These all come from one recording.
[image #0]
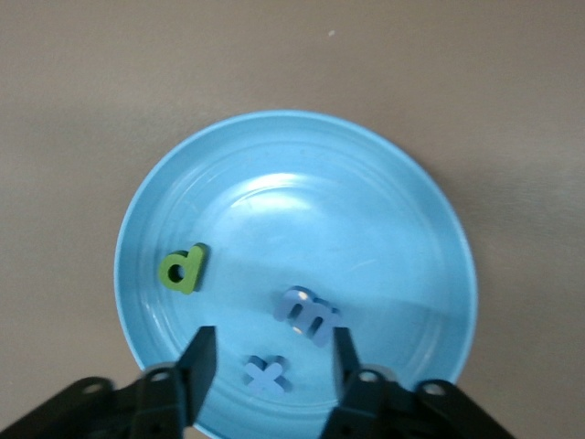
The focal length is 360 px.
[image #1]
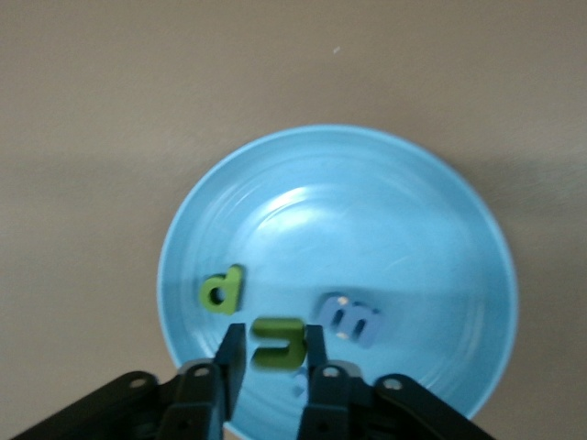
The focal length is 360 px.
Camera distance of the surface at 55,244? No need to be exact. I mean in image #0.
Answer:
About 243 millimetres
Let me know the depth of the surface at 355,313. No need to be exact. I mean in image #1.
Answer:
About 210 millimetres
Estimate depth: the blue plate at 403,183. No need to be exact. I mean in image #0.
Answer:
About 178 millimetres
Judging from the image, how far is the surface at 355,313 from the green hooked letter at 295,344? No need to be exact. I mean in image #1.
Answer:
About 70 millimetres
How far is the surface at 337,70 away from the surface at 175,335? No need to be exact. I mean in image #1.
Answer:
About 188 millimetres
